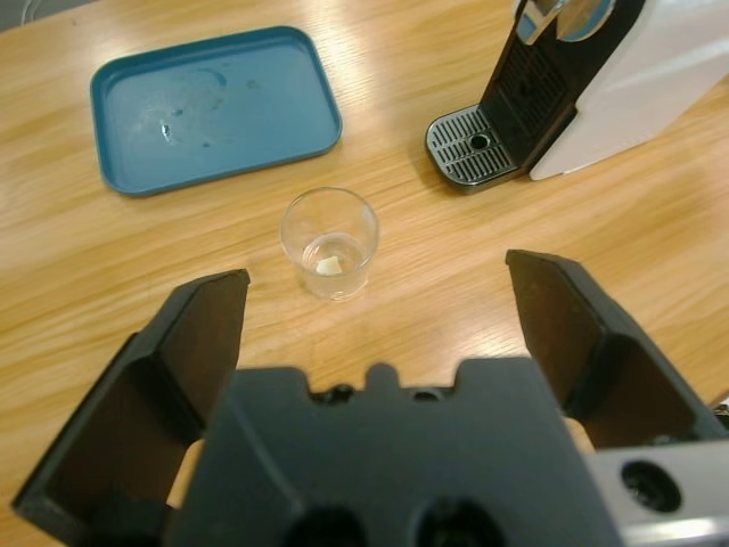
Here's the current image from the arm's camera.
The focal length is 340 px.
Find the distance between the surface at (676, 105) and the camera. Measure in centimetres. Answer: I'd say 31.4 cm.
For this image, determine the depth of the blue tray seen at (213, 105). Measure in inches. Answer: Close to 14.0 in.
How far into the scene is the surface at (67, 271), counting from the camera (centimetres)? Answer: The depth is 30.5 cm.
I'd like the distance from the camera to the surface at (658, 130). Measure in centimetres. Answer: 36.3 cm.
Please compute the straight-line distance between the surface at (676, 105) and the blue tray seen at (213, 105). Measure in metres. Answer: Somewhere around 0.461 m.
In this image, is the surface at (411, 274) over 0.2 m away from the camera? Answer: Yes
